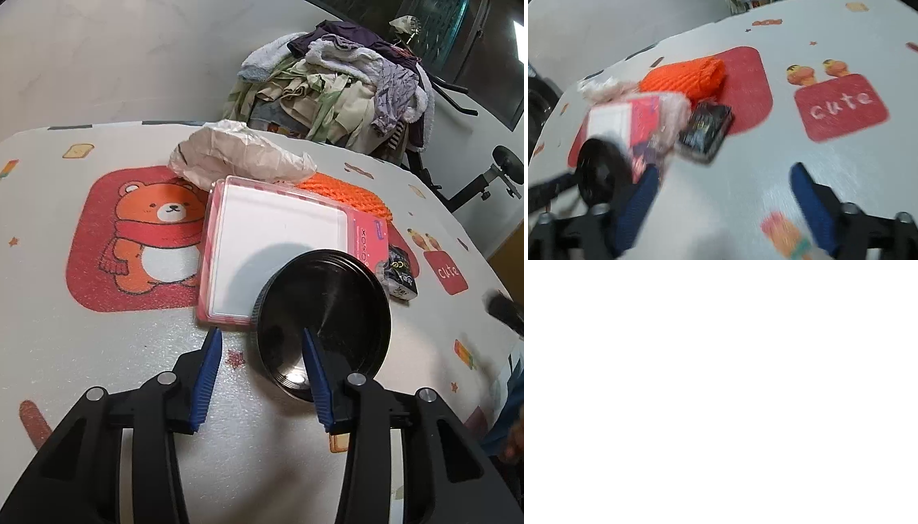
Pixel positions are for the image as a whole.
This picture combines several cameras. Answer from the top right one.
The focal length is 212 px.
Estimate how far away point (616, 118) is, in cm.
24.8
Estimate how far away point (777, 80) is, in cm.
25.8
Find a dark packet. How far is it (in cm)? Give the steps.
Location: (706, 130)
Edge pixels: (689, 159), (719, 104)
Size in pixels = √((719 - 689)² + (159 - 104)²) = 63 px
Actual size ≈ 6.9 cm
Distance = focal length × actual size / size in pixels = 212 × 6.9 / 63 = 23.2 cm
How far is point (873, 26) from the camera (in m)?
0.262
